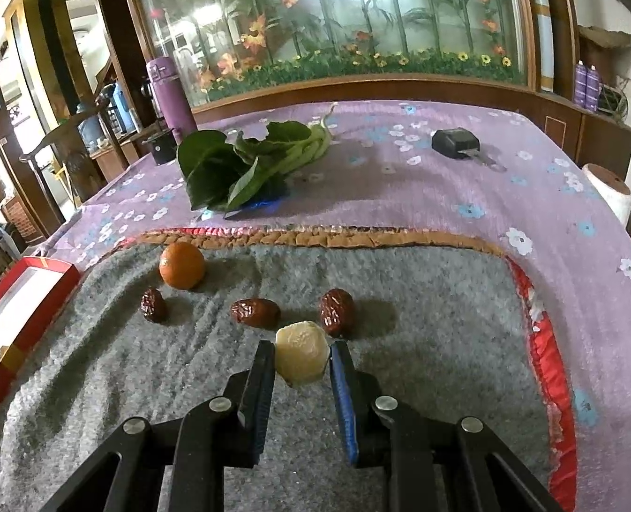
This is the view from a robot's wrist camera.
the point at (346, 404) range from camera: 7.5 cm
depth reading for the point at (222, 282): 19.7 cm
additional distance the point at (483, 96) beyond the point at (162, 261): 76.4 cm
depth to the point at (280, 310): 17.2 cm
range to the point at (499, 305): 13.9 cm
